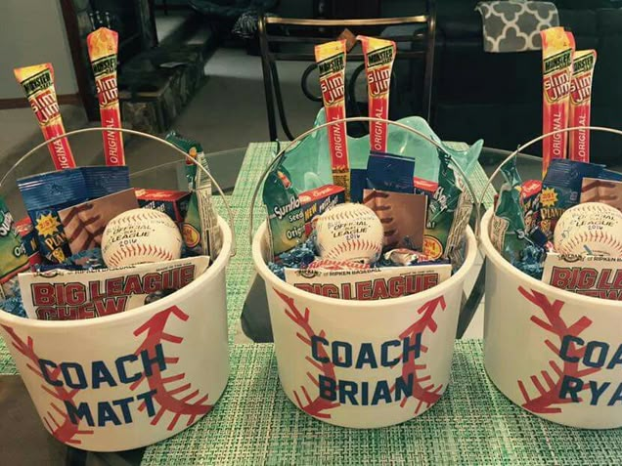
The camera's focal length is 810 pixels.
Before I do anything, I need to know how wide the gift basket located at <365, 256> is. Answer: 24.2 cm.
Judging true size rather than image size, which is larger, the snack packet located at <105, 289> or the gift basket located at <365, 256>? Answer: The gift basket.
